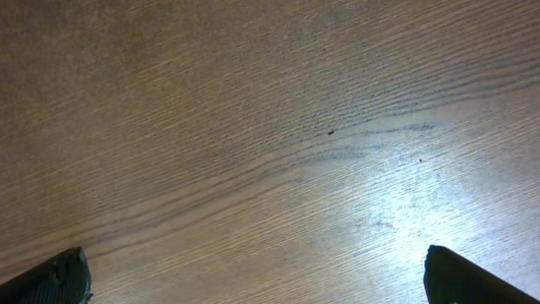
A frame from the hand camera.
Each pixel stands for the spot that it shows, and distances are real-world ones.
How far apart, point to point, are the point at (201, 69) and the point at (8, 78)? 112 mm
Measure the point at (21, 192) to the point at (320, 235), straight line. 202 mm
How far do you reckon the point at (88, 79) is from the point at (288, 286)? 197 mm
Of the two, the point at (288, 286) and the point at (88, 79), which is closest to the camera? the point at (88, 79)
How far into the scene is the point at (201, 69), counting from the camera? 194 mm
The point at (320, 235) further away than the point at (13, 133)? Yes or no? yes
